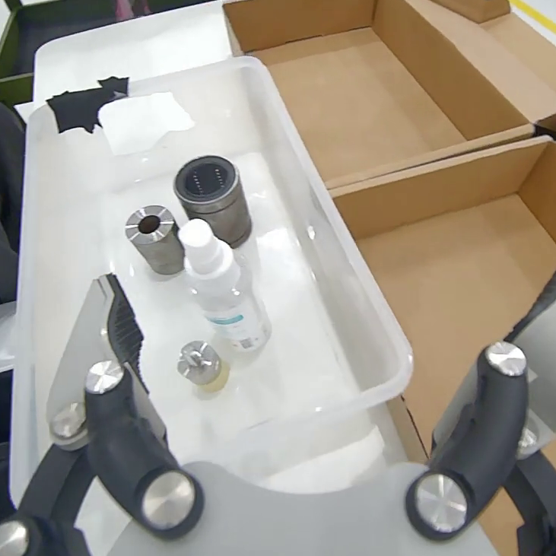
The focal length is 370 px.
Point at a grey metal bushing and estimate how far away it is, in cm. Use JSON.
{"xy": [153, 241], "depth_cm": 28.1}
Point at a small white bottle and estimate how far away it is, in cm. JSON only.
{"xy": [223, 295], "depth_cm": 21.4}
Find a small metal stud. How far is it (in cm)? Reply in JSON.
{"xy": [198, 362], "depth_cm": 23.8}
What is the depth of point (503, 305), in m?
0.303
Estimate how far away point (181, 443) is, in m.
0.256
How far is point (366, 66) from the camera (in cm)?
47.2
